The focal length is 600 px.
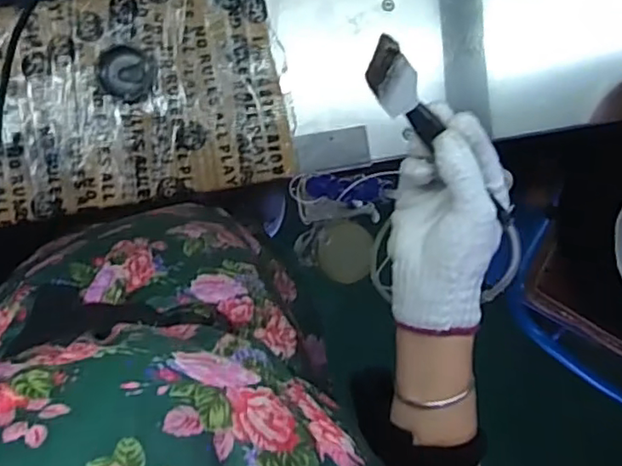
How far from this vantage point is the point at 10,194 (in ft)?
2.211

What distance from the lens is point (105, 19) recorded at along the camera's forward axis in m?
0.647

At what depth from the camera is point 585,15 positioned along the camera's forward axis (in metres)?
1.474

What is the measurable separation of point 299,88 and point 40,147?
0.983 ft

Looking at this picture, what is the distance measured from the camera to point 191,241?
52.9cm

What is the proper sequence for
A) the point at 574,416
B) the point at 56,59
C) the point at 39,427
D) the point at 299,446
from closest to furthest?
the point at 39,427, the point at 299,446, the point at 56,59, the point at 574,416

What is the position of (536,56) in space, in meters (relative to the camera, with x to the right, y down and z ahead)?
(0.610, -0.482, 1.598)

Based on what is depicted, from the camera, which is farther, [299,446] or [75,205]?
[75,205]

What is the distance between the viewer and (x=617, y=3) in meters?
1.414

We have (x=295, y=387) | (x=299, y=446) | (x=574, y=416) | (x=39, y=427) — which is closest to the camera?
(x=39, y=427)

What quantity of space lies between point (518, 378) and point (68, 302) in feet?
3.586

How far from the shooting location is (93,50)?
0.652 metres

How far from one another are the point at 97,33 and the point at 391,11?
0.335m

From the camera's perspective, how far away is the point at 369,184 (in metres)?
0.594

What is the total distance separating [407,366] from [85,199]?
41.1 centimetres

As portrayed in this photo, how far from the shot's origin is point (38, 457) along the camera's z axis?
0.746 ft

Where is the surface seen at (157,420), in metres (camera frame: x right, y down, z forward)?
(-0.062, 0.074, 0.251)

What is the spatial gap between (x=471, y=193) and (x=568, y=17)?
1326 mm

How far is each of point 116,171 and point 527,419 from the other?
1.045 m

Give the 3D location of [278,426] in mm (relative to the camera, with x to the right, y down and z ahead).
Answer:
(-15, 87, 287)

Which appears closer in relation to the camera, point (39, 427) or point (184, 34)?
point (39, 427)

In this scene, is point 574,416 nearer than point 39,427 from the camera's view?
No

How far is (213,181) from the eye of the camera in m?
0.691
